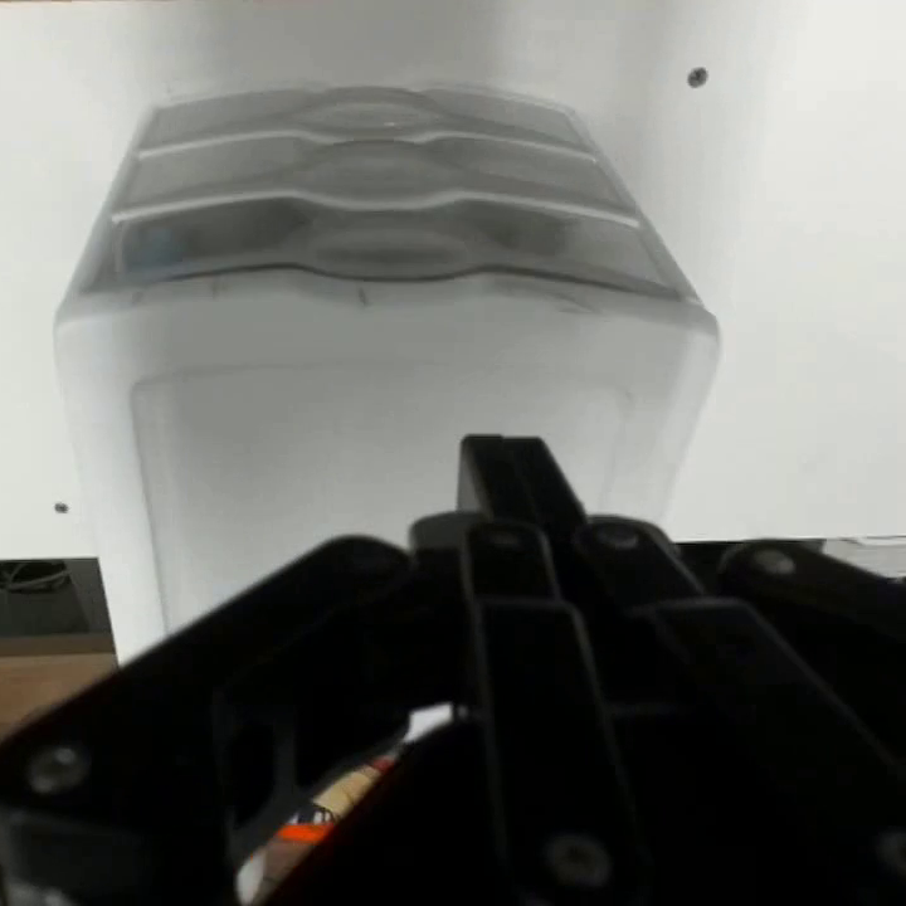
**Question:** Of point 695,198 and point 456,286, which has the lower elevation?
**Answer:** point 695,198

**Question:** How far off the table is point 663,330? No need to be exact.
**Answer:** 7 inches

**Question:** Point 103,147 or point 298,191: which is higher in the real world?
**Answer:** point 298,191

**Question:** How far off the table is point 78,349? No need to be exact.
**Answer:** 7 inches

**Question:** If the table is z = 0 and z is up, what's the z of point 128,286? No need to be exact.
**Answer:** 6 inches

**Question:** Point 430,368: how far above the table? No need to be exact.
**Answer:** 7 inches

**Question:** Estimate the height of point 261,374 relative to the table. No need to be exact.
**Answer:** 7 inches

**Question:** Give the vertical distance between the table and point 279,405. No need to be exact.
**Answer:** 7 inches

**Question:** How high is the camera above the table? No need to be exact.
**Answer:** 15 inches

